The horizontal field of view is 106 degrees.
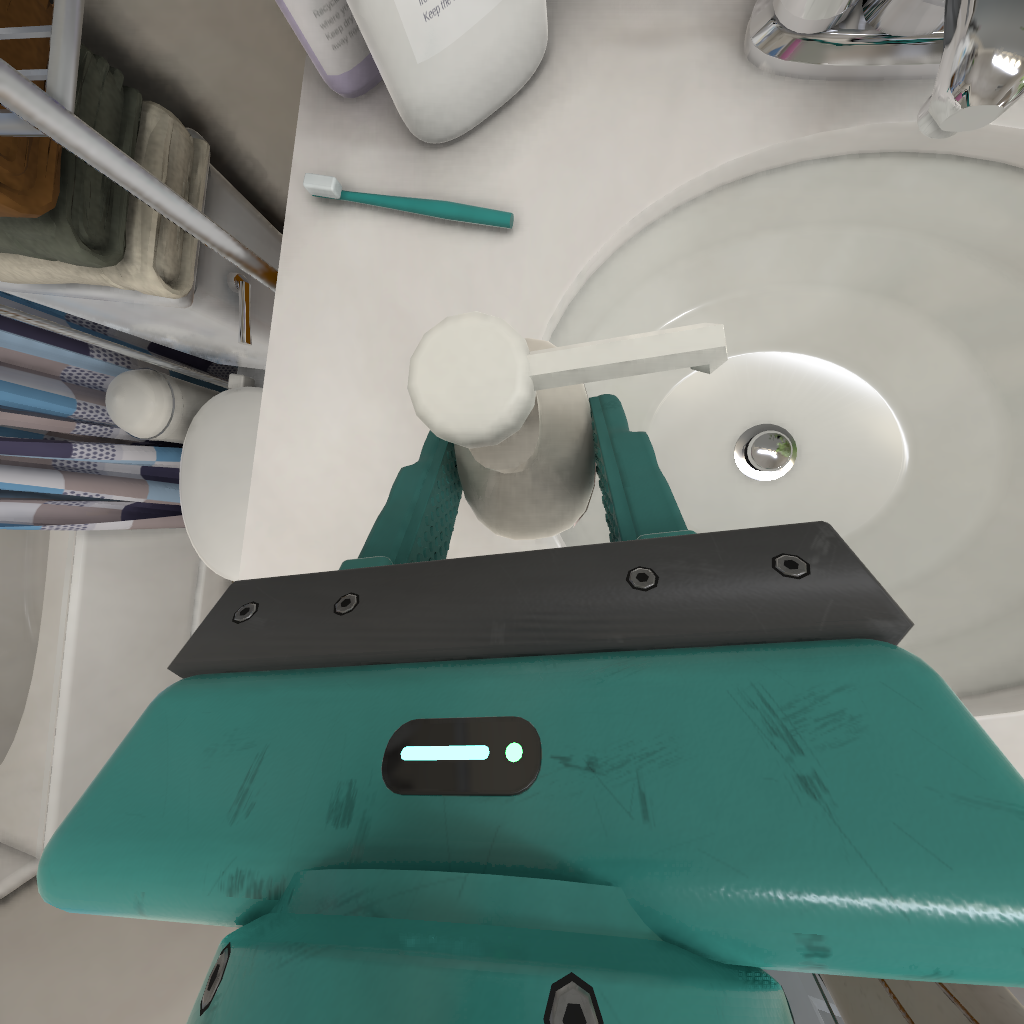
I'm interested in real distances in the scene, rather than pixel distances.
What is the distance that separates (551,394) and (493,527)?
0.048m

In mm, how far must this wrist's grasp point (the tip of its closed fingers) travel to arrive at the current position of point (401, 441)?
164

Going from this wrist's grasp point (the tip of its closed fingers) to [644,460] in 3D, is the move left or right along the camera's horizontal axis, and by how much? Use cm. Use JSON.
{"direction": "right", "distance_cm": 3.0}

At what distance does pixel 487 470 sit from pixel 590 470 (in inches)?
1.46

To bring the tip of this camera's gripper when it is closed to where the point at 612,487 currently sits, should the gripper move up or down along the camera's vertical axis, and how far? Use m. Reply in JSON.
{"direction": "down", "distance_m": 0.025}

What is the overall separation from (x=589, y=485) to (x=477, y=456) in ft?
0.153

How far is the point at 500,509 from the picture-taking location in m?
0.122

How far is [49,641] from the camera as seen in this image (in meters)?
0.946

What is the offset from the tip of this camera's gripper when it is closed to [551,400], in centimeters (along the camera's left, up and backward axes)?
(-0.6, 0.1, 3.8)

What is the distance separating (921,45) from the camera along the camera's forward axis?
211 mm

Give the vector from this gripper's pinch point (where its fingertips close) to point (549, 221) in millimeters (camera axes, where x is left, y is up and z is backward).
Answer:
(-21, 168, -114)

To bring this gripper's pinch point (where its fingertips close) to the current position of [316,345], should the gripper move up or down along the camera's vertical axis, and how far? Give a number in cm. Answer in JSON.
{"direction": "up", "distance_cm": 9.8}

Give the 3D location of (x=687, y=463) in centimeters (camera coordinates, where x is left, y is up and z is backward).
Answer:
(-17.1, 4.7, -37.3)

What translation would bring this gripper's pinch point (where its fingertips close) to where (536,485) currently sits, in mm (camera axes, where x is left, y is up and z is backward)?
(-2, -24, 36)

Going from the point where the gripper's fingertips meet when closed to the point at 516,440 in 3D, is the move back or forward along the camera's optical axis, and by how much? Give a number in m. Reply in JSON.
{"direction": "back", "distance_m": 0.053}

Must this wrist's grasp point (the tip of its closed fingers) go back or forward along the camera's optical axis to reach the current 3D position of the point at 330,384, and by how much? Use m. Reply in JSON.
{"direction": "forward", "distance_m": 0.146}

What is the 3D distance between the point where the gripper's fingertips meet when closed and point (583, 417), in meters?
0.031

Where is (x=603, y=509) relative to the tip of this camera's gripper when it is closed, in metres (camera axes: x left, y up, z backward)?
(-0.079, -0.029, -0.202)

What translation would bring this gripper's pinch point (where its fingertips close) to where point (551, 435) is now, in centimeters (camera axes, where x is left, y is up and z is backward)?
(-0.6, -0.9, 4.0)

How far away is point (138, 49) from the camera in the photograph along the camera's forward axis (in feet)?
1.237
